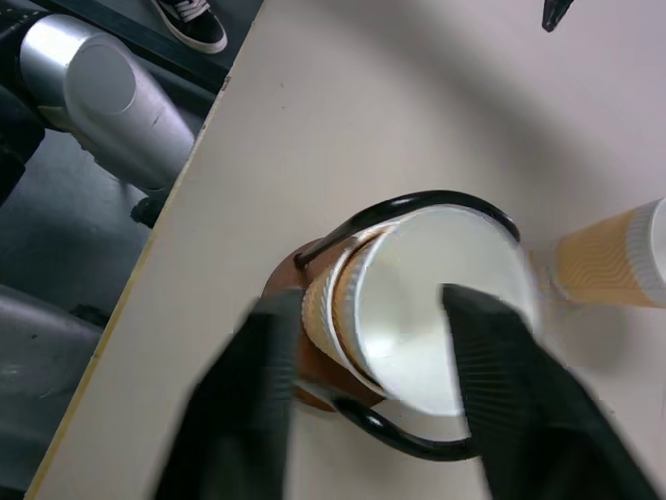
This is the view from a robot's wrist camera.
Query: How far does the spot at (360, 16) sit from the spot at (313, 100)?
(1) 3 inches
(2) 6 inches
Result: 1
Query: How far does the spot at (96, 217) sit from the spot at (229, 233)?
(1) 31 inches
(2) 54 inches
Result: 1
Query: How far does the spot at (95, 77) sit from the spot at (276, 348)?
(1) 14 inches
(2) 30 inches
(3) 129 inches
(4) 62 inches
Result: 1
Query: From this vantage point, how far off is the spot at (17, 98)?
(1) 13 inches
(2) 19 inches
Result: 1
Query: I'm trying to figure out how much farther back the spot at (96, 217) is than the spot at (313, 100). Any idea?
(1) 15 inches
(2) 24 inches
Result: 2
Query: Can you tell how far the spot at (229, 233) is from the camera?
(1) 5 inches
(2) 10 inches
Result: 2
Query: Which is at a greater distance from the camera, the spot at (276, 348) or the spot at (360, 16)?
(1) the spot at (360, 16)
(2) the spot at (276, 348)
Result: 1
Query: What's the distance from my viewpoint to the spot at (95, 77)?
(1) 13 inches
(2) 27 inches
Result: 1
